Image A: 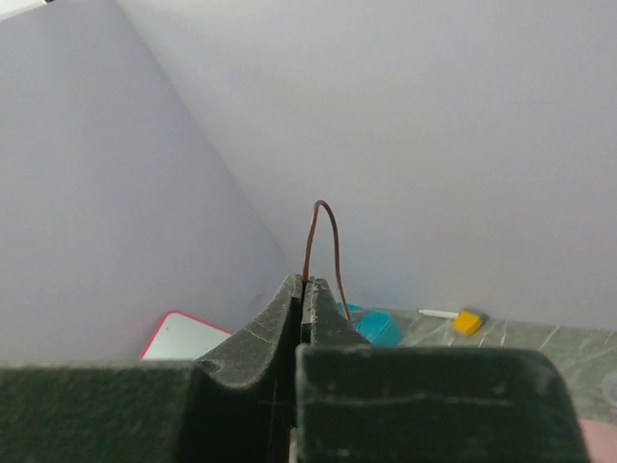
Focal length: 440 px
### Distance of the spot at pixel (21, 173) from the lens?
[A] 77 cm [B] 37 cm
A

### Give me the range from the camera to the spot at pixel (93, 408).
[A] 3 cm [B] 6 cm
A

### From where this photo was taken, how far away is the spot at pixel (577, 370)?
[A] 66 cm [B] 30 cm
A

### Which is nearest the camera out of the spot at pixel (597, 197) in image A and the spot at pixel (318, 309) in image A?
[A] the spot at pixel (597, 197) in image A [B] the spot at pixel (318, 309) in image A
B

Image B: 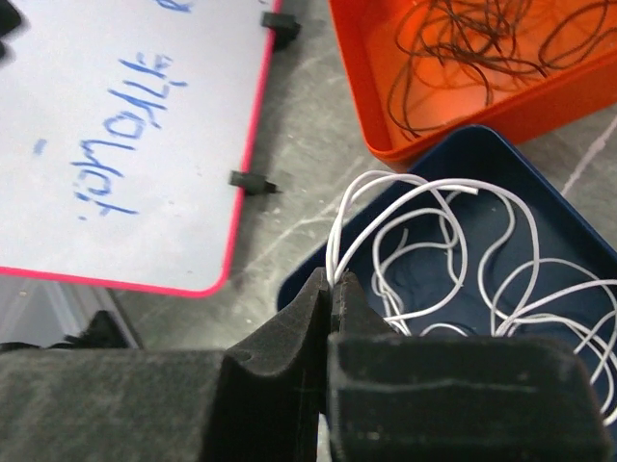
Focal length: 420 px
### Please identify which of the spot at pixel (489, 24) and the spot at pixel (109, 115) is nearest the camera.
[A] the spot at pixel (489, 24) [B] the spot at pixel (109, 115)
A

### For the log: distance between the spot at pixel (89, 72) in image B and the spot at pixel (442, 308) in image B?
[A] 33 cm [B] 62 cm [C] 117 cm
A

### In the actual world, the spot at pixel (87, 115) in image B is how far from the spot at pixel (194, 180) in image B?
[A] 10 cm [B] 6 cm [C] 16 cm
A

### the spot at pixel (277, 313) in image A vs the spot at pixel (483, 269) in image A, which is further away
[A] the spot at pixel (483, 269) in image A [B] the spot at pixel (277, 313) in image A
A

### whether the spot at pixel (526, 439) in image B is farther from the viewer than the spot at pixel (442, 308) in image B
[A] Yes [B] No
B

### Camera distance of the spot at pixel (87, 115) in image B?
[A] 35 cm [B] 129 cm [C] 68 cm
A

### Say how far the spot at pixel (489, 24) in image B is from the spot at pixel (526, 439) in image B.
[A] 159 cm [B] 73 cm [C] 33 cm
C

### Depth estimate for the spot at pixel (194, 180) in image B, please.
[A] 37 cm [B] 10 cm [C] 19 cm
A

